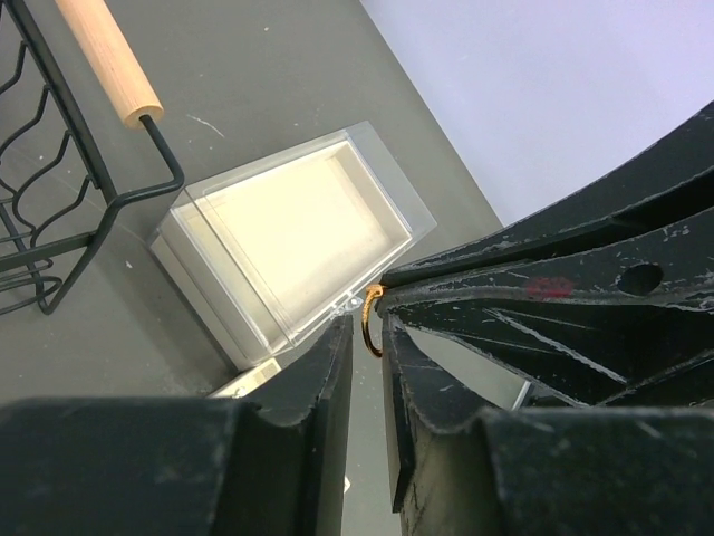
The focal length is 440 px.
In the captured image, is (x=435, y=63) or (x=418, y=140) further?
(x=435, y=63)

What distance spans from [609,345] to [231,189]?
0.970ft

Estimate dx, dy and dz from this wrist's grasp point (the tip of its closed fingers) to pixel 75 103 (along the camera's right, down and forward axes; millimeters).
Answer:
(-146, -102, 68)

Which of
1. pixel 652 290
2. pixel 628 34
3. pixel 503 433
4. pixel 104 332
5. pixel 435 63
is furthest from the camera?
pixel 435 63

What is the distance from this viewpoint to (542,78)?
0.708 metres

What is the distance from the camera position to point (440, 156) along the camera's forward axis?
2.411ft

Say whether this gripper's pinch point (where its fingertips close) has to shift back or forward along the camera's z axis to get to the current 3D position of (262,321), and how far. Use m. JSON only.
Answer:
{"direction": "forward", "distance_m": 0.188}

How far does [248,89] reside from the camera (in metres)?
0.511

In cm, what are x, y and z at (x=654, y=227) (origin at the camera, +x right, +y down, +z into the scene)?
(7.3, -1.0, 10.7)

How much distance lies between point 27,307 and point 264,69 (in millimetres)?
381

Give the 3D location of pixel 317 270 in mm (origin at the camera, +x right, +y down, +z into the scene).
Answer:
(-43, 2, 419)

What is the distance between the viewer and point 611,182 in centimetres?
11.6

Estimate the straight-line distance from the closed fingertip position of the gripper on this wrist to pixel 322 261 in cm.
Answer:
28.2

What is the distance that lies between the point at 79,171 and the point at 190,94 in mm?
152

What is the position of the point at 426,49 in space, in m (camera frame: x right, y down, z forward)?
(0.117, -0.400, 0.792)

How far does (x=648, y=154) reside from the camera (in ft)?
0.365

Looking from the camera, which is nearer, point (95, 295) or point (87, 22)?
point (87, 22)

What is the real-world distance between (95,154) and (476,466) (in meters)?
0.240

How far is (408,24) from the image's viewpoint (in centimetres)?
79.1

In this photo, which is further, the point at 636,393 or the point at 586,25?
the point at 586,25

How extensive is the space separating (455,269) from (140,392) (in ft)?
0.954

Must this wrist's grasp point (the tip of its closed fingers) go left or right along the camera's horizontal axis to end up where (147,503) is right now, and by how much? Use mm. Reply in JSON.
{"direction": "left", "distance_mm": 16}

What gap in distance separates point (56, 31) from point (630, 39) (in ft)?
2.341

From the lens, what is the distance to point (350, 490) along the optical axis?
0.408 metres

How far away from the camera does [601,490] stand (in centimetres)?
3.0

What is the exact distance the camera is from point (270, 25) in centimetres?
57.8

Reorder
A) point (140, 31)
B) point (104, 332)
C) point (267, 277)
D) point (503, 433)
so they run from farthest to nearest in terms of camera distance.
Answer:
1. point (140, 31)
2. point (267, 277)
3. point (104, 332)
4. point (503, 433)
